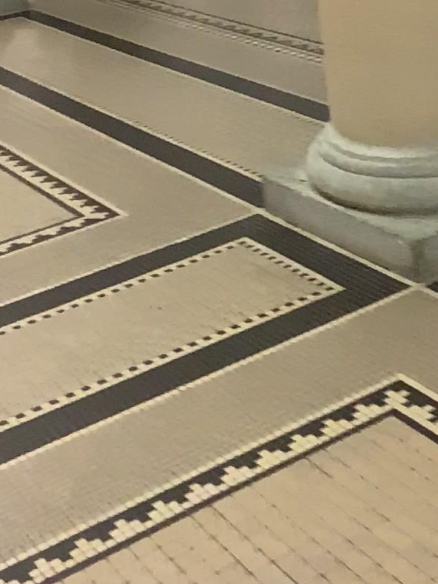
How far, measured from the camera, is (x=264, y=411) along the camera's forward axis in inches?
98.7

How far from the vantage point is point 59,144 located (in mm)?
4316

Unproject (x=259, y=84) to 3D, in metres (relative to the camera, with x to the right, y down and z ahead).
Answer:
(0.16, -0.83, 4.65)

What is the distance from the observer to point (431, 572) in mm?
1984

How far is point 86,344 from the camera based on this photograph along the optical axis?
2.89 meters

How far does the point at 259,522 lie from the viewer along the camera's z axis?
7.14 feet

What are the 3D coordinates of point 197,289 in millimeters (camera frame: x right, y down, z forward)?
(-53, -9, 3079)

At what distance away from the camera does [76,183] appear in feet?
12.9

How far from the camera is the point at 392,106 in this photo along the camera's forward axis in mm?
3022

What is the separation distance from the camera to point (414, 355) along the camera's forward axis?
2.62 m

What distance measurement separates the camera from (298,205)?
11.3 ft
